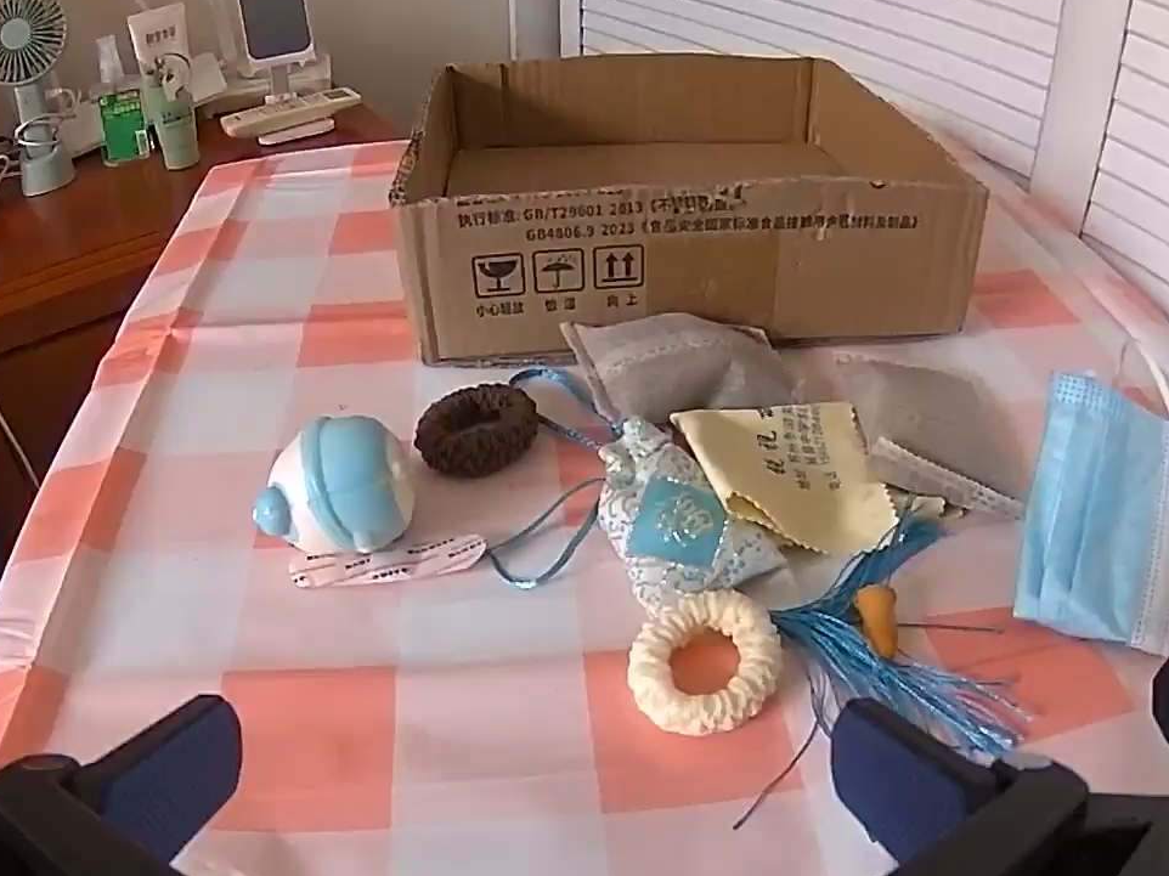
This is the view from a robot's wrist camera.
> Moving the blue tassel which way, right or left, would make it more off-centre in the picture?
Right.
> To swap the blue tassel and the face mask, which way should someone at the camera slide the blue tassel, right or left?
Right.
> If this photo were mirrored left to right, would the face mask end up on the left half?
Yes.
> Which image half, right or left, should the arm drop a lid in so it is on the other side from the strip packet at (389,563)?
Right.
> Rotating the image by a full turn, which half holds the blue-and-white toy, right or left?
Left.
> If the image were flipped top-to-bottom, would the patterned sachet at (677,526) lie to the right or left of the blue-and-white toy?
Right.
